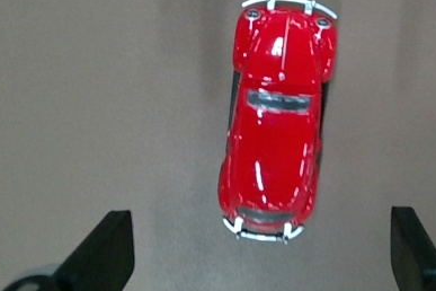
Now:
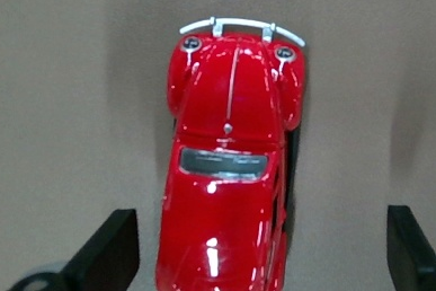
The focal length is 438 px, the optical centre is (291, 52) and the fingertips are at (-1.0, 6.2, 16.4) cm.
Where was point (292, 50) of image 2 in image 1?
[328, 20]
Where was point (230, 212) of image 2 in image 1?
[282, 138]
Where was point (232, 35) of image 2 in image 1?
[283, 8]
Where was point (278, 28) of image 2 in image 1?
[317, 4]
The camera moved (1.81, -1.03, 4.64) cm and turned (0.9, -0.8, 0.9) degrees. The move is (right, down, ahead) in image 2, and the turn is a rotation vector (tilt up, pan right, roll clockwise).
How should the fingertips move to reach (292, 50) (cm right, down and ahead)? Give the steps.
In image 1: (328, 20)
Lens distortion: small
Corrected for the turn = (328, 20) rotated by (-0.9, 0.8, -0.9) degrees = (334, 26)
Shift in x = 334 - 292 = 42 px
Pixels from centre = 334 - 291 = 43 px
Depth = (focal length * move right - pixels from centre * move ahead) / shift = (438 * 1.81 - 43 * 4.64) / 42 = (792.78 - 199.52) / 42 = 593.26 / 42 = 14.1 cm
Right of the camera = (x - centre x) * depth / focal length = (292 - 291) * 14.1 / 438 = 0.0 cm
Down from the camera = (y - centre y) * depth / focal length = (50 - 52) * 14.1 / 438 = -0.1 cm
From the fingertips = (right, down, depth) - fingertips = (0.0, -0.1, 14.1) - (-1.0, 6.2, 16.4) = (1.0, -6.3, -2.3) cm
Between the fingers? no
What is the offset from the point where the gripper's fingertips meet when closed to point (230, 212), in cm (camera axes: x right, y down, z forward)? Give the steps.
In image 1: (282, 138)
Lens distortion: small
Corrected for the turn = (282, 138) rotated by (-0.9, 0.8, -0.9) degrees = (290, 145)
Shift in y = 145 - 212 = -67 px
Pixels from centre = 145 - 52 = 93 px
Depth = (focal length * move down - pixels from centre * move ahead) / shift = (438 * (-1.03) - 93 * 4.64) / (-67) = (-451.14 - 431.52) / (-67) = -882.66 / (-67) = 13.2 cm
Right of the camera = (x - centre x) * depth / focal length = (230 - 291) * 13.2 / 438 = -1.8 cm
Down from the camera = (y - centre y) * depth / focal length = (212 - 52) * 13.2 / 438 = 4.8 cm
From the fingertips = (right, down, depth) - fingertips = (-1.8, 4.8, 13.2) - (-1.0, 6.2, 16.4) = (-0.8, -1.4, -3.2) cm
Between the fingers? maybe
